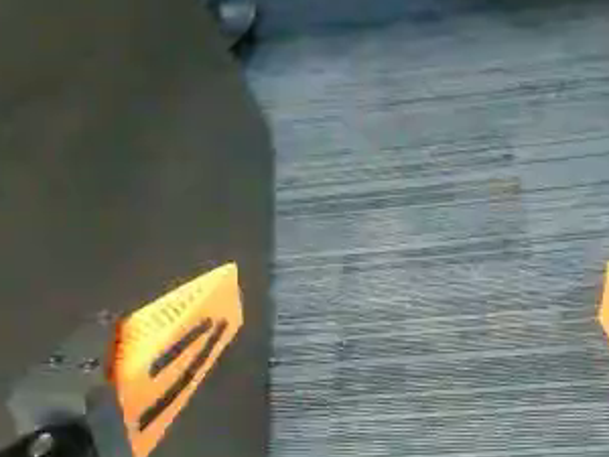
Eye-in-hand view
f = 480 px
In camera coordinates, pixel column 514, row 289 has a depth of 0.98 m.
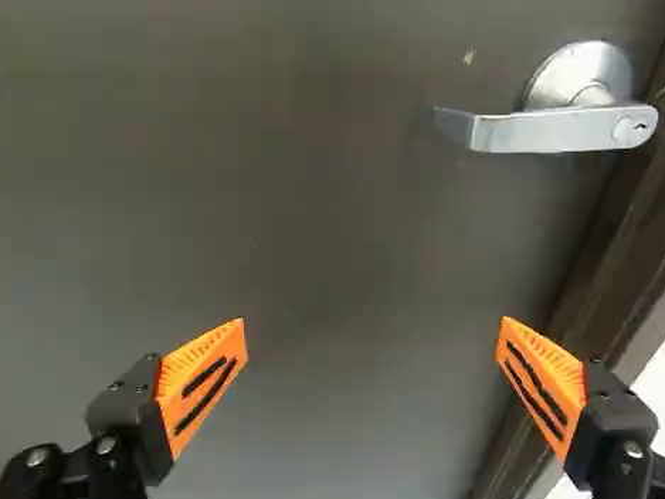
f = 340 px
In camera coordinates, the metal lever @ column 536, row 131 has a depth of 0.20 m.
